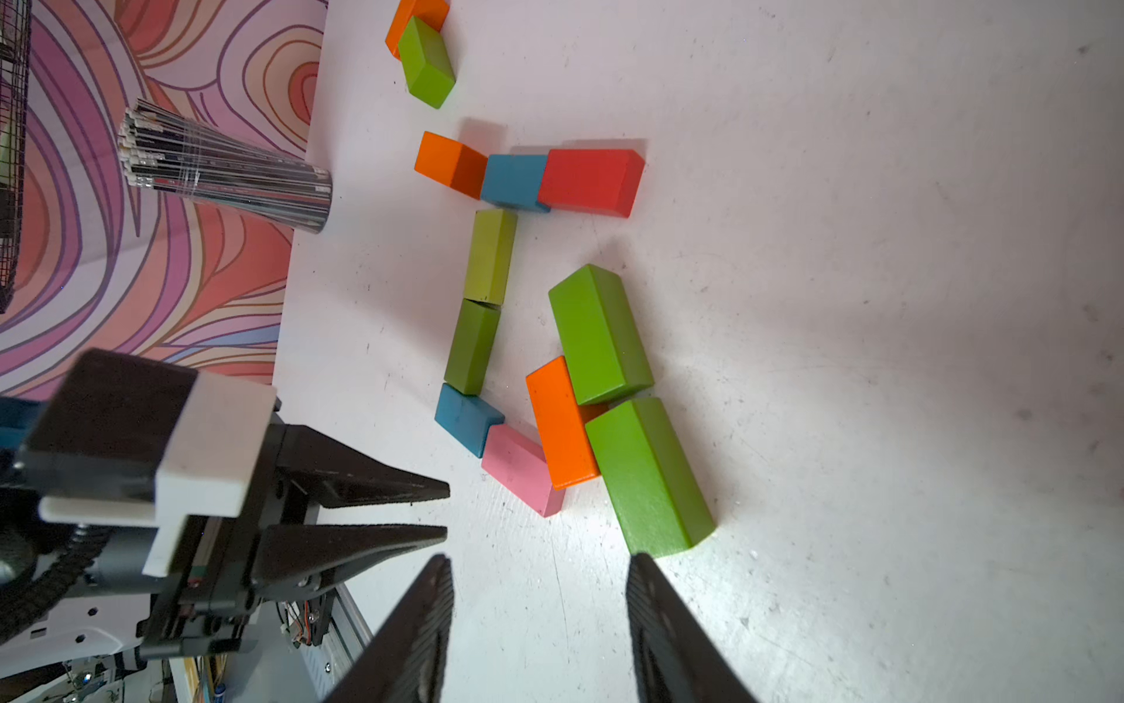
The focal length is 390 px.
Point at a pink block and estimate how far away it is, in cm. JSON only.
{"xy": [513, 455], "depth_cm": 24.4}
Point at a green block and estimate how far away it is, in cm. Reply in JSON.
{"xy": [657, 499], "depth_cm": 16.6}
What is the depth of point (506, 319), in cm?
27.9
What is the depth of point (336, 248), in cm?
50.1
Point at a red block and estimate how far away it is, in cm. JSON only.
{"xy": [590, 179], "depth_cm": 21.7}
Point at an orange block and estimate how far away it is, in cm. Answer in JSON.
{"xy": [559, 416], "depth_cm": 20.5}
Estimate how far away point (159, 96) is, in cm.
53.1
